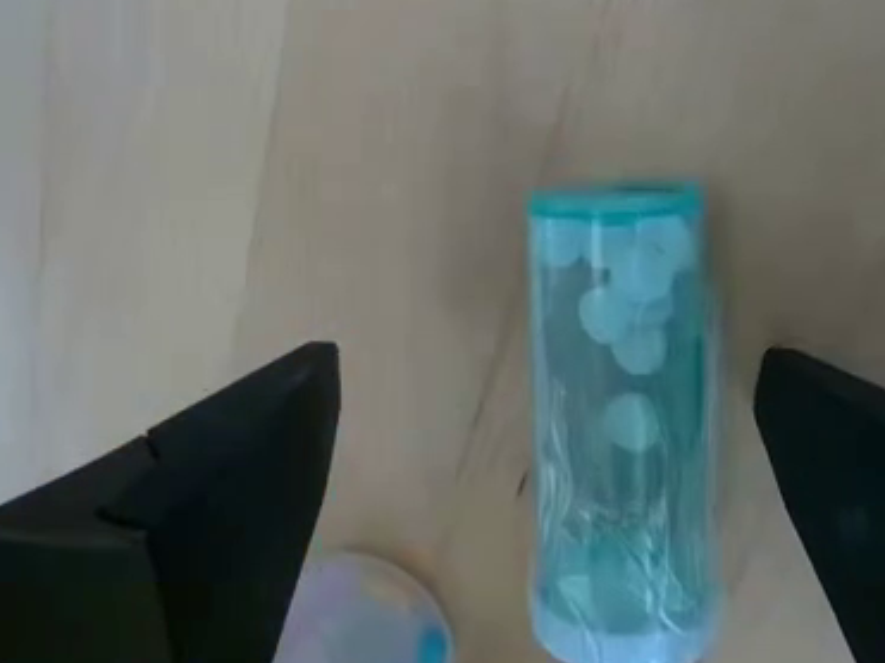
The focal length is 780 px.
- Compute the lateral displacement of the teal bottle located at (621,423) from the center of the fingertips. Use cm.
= 0.7 right
